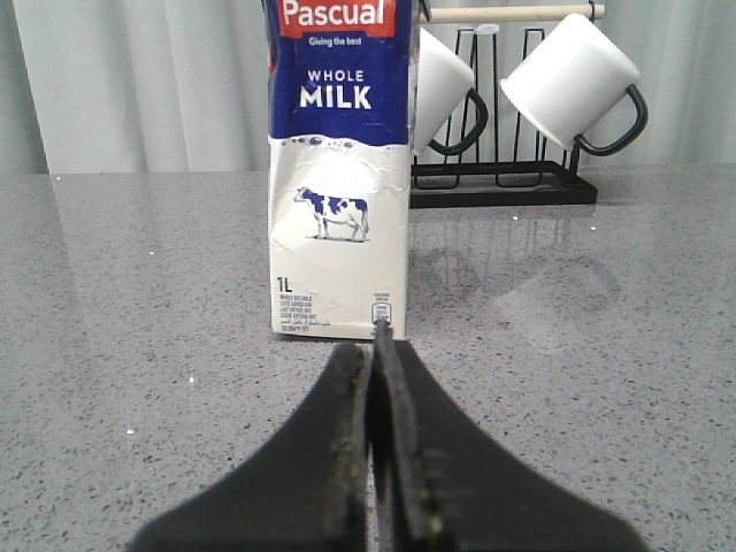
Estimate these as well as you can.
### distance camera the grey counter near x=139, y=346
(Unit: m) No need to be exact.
~0.32 metres

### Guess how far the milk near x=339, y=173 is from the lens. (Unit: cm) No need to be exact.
~28 centimetres

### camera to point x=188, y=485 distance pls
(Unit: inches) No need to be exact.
~9 inches

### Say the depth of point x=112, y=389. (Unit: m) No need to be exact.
~0.28 metres

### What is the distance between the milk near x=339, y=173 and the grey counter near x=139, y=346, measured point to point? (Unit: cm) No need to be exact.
~15 centimetres

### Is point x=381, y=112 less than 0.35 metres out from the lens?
Yes

